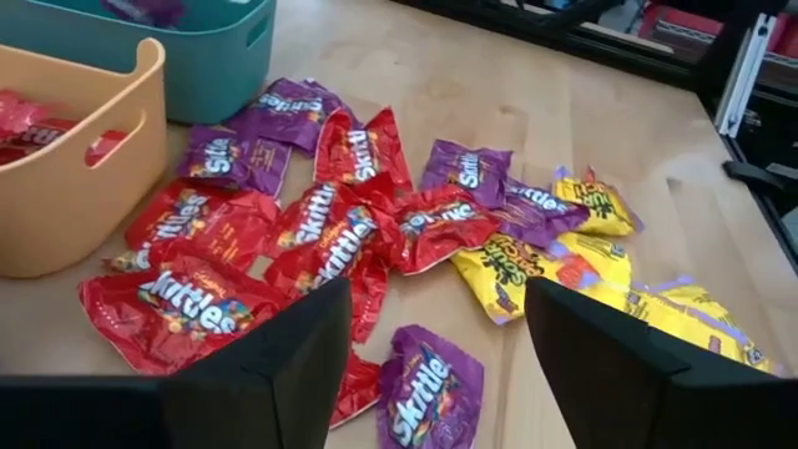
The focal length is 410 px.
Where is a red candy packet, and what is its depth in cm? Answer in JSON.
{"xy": [170, 311], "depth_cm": 19.3}
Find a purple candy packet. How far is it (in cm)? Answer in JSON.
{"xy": [430, 374], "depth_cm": 19.4}
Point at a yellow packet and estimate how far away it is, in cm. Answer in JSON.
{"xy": [614, 220], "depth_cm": 30.4}
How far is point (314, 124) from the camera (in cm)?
31.9
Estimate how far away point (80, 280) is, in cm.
20.9
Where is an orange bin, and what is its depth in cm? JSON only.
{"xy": [67, 200], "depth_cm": 18.0}
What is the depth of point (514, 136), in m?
0.39
